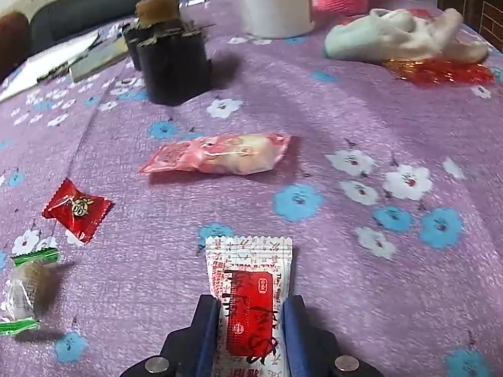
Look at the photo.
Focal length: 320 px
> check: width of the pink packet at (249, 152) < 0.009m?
no
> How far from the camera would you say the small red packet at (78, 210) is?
0.168m
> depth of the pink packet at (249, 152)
0.166m
